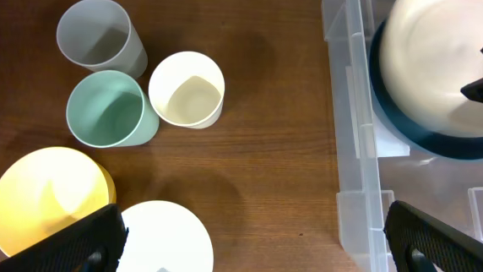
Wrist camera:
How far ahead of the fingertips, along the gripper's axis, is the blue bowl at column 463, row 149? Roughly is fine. 20 centimetres
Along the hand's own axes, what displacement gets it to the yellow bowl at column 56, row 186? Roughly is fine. 24 centimetres left; 14 centimetres down; 19 centimetres forward
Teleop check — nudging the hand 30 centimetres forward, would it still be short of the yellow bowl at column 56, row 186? no
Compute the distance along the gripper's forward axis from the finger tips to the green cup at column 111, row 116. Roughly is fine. 23 centimetres
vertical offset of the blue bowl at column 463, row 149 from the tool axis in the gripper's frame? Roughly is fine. 9 centimetres down
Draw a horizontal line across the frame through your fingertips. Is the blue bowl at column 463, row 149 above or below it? above
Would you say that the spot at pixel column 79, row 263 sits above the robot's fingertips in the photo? no
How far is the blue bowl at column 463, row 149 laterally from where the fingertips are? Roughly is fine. 24 centimetres right
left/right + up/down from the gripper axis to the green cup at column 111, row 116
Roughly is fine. 18 centimetres left; 7 centimetres down
